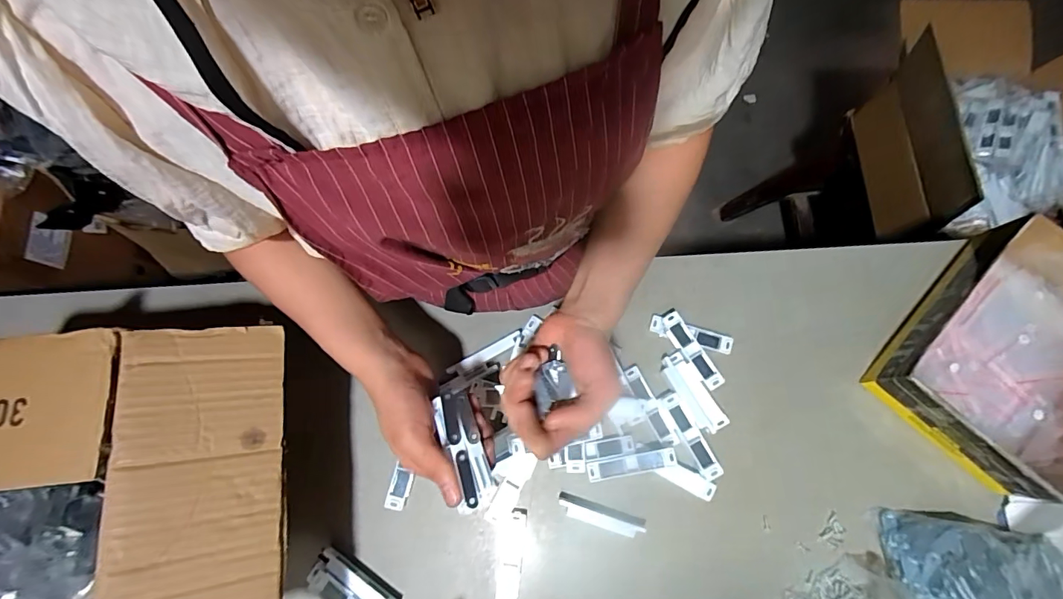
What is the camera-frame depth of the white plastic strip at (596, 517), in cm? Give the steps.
Edges: (558, 500), (646, 531)
Actual span across the line of sight ≈ 10.0 cm
Span in the image = √((646 - 558)² + (531 - 500)²) = 93 px
Focal length ≈ 460 px
Distance = focal length · actual span / span in the image = 460 · 10.0 / 93 = 49.5 cm
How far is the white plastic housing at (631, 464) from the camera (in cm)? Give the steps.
Edges: (586, 472), (675, 455)
Actual span across the line of sight ≈ 9.8 cm
Span in the image = √((675 - 586)² + (472 - 455)²) = 91 px
Distance = focal length · actual span / span in the image = 460 · 9.8 / 91 = 49.5 cm
